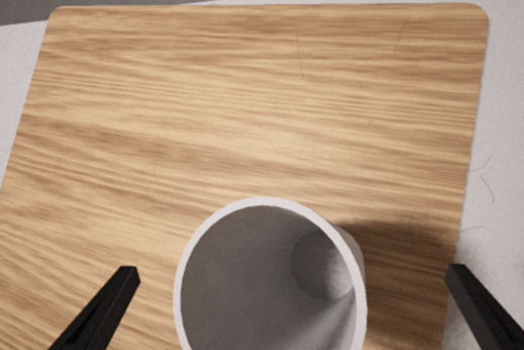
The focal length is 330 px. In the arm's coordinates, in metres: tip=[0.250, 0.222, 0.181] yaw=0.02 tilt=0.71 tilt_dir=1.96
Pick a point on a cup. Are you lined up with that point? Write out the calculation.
Cup: pixel (270, 281)
Where the gripper would land, going straight down: (347, 245)
Offset right in the image ≈ -0.038 m
Offset up in the image ≈ -0.018 m
Image right, in the arm's axes = (cos(yaw), sin(yaw)) = (cos(0.02), sin(0.02)) = (1.000, 0.020)
Image up, in the arm's axes = (-sin(yaw), cos(yaw)) = (-0.020, 1.000)
Move = offset right × image right + offset up × image up = -0.038 × (1.000, 0.020) + (-0.018) × (-0.020, 1.000) = (-0.038, -0.019) m
Goal = tip + move = (0.250, 0.222) + (-0.038, -0.019) = (0.212, 0.203) m
Length of the move = √((-0.038)² + (-0.019)²) = 0.042 m
Lined up (within 0.02 m)? 0.042 ≥ 0.02, so no
